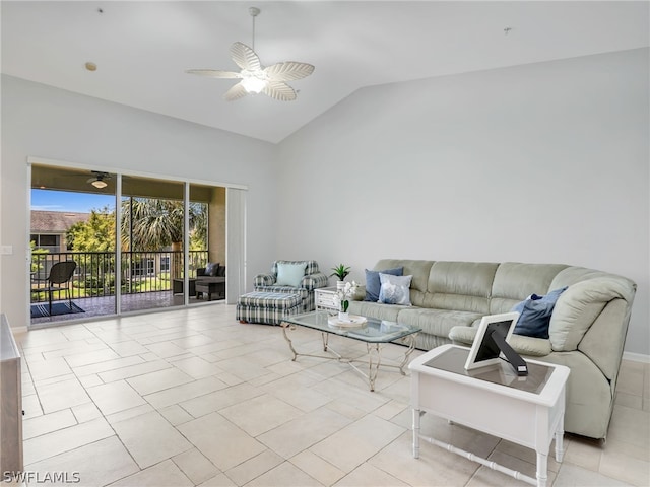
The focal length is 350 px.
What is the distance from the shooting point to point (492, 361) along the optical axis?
6.80 ft

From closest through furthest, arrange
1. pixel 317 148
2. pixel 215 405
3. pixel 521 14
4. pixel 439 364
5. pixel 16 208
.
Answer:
pixel 439 364 < pixel 215 405 < pixel 521 14 < pixel 16 208 < pixel 317 148

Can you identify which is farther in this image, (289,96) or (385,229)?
(385,229)

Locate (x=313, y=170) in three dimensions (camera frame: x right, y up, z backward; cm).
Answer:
(-22, 138, -677)

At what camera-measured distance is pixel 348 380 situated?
10.6ft

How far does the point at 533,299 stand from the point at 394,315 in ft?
5.06

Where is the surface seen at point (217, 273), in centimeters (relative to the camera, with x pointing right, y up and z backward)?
(-214, -60, -707)

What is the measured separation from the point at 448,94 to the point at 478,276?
8.50 feet

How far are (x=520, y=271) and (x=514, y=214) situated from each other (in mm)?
858

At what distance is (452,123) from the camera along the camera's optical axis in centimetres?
495

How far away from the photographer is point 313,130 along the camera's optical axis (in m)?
6.74

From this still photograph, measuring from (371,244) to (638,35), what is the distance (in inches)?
154

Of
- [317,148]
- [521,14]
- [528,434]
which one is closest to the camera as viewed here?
[528,434]

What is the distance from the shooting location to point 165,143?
5.95m

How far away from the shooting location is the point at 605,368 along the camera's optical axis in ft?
7.21

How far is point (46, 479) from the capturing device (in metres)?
1.90

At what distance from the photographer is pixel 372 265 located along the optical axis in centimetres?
582

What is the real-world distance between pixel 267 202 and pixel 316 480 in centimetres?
604

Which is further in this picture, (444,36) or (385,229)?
(385,229)

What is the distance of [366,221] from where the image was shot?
590 centimetres

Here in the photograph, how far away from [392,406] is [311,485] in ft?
3.52

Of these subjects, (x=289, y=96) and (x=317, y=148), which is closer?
(x=289, y=96)

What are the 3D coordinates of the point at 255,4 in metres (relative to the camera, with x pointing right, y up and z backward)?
(-0.73, 2.52, -3.74)
